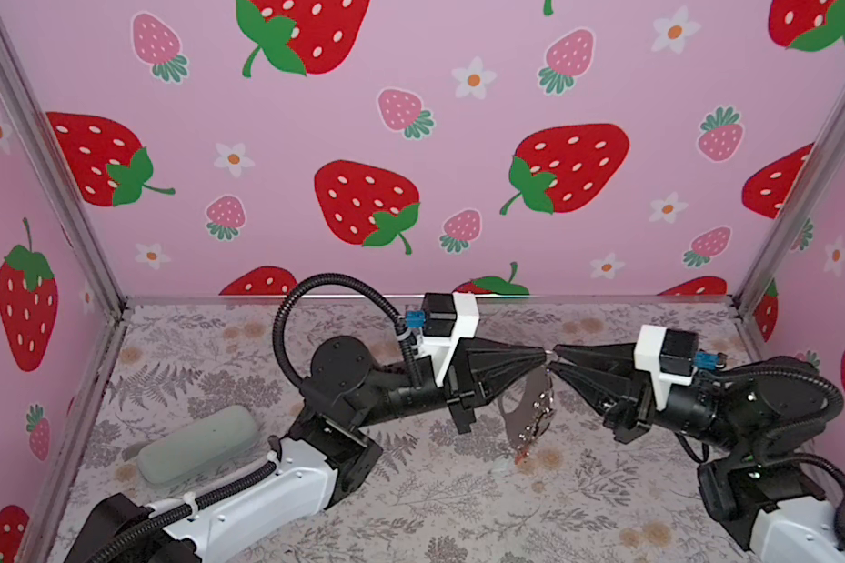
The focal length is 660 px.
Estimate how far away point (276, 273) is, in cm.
124.1
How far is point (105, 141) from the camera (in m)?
1.023
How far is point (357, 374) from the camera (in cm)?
58.9
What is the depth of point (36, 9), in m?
0.864
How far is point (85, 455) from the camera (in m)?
1.039
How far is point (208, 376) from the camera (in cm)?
113.5
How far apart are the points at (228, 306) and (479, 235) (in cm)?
48.1
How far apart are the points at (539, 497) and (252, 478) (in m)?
0.553
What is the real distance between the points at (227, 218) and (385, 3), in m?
0.449
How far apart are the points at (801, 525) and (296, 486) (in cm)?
42.5
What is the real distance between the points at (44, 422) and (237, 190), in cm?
48.1
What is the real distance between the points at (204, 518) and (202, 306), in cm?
79.4
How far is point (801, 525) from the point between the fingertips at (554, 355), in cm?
25.4
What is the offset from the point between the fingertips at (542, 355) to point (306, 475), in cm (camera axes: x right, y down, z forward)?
-22.6, 10.9, -6.1
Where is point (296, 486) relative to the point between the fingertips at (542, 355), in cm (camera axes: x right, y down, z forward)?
-23.3, 11.6, -7.2
